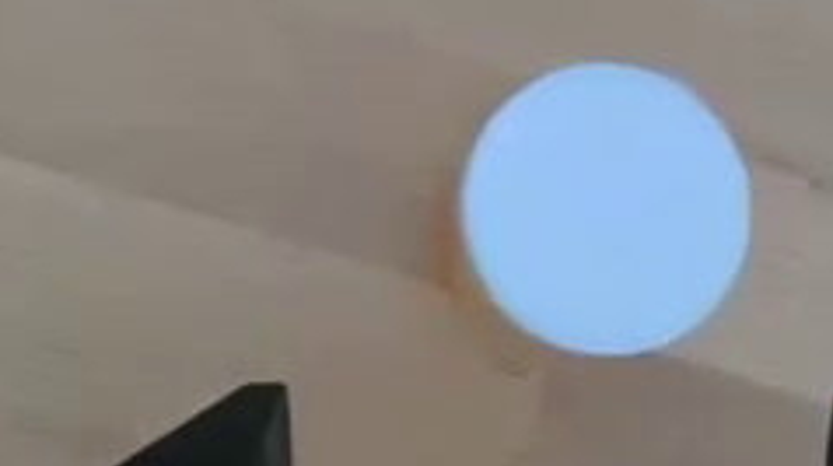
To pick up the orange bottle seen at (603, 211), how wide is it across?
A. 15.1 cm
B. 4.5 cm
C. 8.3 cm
B
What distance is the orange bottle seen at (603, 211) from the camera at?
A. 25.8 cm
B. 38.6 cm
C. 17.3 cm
C
